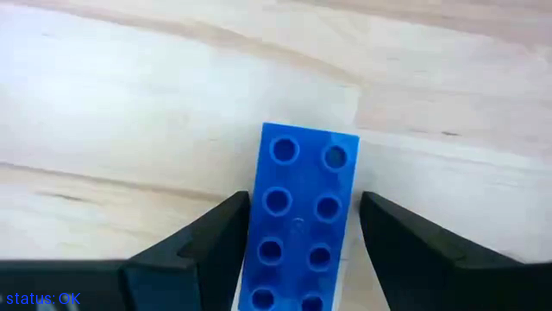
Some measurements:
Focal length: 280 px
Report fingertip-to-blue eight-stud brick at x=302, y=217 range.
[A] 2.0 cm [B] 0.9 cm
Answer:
A
